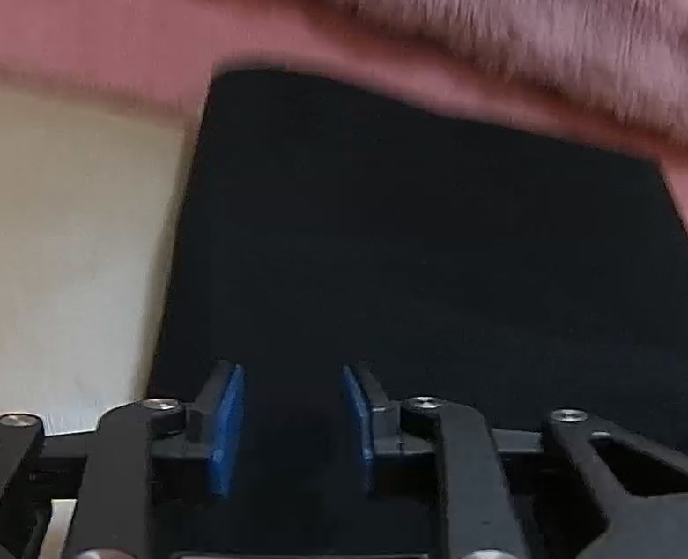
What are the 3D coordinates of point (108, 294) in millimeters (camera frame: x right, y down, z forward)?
(-80, 6, 212)

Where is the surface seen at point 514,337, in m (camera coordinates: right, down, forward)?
(0.057, 0.020, 0.212)

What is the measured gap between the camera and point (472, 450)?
0.296 feet

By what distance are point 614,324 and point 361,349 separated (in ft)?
0.35

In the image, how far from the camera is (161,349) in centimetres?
17.2

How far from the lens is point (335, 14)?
30.9cm

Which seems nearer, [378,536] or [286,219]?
[378,536]

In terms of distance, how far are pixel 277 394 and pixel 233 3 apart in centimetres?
20.3

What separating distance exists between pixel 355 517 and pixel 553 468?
7.8cm

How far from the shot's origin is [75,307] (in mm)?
204

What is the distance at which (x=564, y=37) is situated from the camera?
32.9cm

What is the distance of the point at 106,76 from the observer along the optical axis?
266 mm

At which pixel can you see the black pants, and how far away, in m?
(429,266), 0.216 m

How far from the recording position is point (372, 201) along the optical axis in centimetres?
22.6

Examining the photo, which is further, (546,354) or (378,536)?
(546,354)

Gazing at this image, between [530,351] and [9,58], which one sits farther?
[9,58]

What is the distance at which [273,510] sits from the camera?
15.1 centimetres
